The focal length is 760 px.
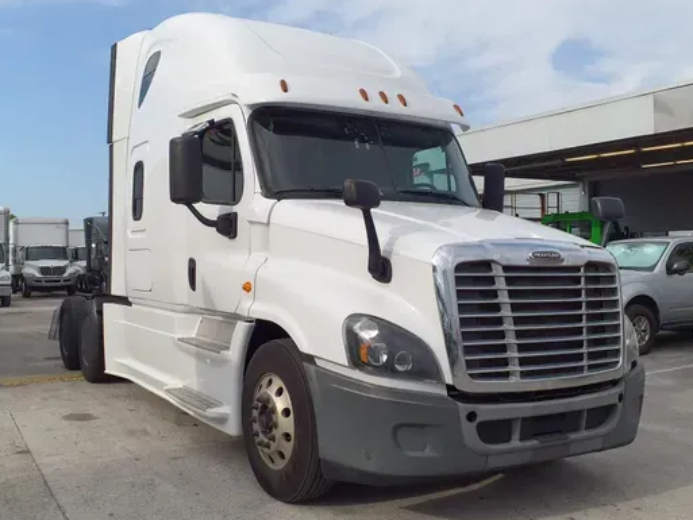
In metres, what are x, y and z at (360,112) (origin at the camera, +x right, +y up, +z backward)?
(0.10, 1.07, -5.47)

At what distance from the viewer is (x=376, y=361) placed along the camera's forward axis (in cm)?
393

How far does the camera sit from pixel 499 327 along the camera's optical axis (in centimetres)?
406

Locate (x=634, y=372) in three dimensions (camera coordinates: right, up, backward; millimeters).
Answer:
(1787, -696, -4719)

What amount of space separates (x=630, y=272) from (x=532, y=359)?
796cm

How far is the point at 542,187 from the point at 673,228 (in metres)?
6.14

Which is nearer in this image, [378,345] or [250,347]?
[378,345]

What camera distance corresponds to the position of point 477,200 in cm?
577

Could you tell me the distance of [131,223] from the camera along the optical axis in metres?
7.09

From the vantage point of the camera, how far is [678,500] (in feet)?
15.7

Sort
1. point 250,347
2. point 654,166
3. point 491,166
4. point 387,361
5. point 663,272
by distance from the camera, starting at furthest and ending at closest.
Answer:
point 654,166
point 663,272
point 491,166
point 250,347
point 387,361

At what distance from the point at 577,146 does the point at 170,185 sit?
20.0 meters

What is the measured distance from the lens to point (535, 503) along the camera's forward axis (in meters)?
4.68

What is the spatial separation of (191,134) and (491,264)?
2520 millimetres

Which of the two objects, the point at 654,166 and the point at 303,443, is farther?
the point at 654,166

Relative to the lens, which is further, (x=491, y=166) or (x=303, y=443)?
(x=491, y=166)

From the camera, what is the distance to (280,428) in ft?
14.6

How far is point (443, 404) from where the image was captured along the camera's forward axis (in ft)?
12.8

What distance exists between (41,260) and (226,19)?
2439cm

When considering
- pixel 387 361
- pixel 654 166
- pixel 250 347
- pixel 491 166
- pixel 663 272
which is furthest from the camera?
pixel 654 166

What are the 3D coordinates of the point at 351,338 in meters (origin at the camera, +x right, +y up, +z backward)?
(0.03, -0.41, -3.97)

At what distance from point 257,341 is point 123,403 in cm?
336

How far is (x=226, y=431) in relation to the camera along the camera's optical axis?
16.3ft
